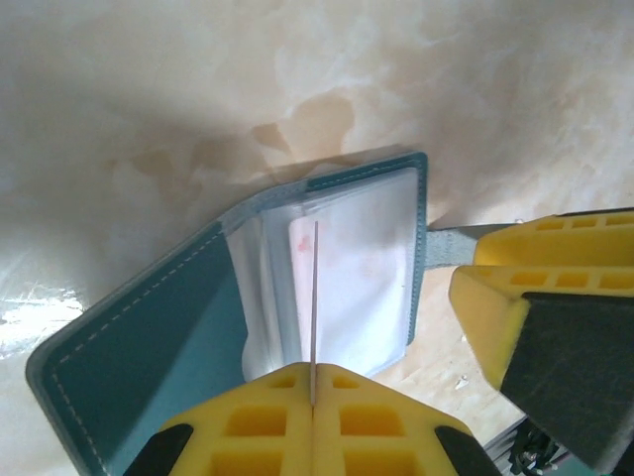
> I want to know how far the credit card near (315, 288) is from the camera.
about 5.6 in
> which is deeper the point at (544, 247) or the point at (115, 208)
the point at (544, 247)
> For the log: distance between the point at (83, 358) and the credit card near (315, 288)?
about 3.0 in
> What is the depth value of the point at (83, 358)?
about 4.3 in
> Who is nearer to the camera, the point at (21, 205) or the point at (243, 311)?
the point at (21, 205)
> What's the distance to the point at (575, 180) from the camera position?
about 9.8 in
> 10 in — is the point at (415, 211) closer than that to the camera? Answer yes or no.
yes
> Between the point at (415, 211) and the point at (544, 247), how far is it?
about 2.0 in
